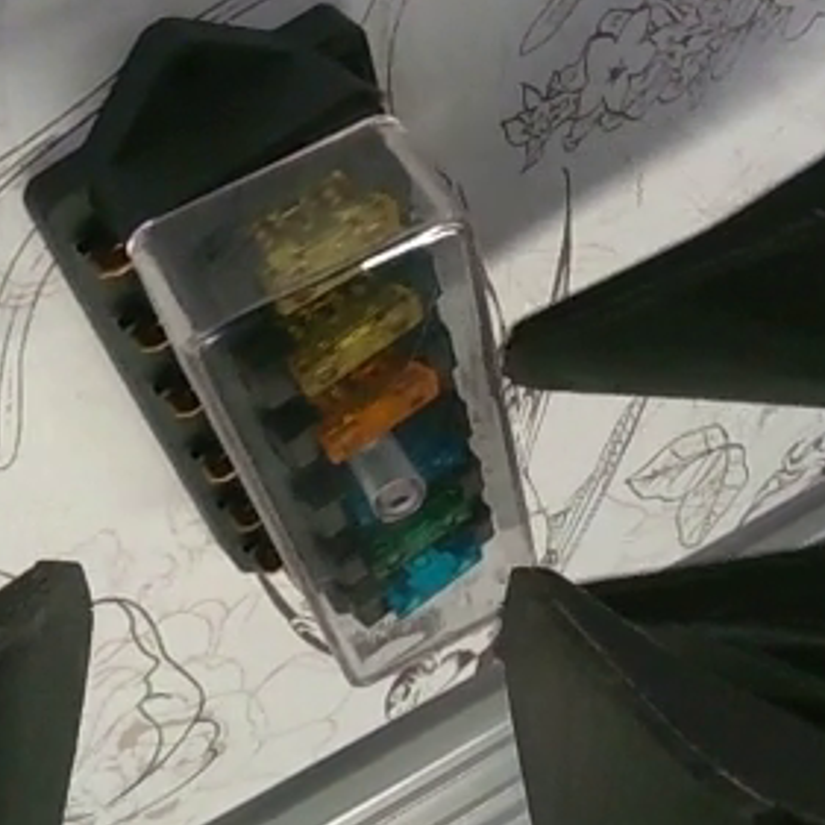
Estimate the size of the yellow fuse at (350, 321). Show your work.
True size ≈ 1.8 cm
Opposite edges: (288, 366), (403, 284)
Apparent size = √((403 - 288)² + (366 - 284)²) = 141 px
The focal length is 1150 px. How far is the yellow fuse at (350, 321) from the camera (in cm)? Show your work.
Depth = focal length · true size / apparent size = 1150 · 1.8 / 141 = 14.7 cm
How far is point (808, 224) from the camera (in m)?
0.166
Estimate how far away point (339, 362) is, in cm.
15.1
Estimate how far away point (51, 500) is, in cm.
19.1
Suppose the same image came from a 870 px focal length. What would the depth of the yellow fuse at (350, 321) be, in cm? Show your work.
Depth = focal length · true size / apparent size = 870 · 1.8 / 141 = 11.1 cm
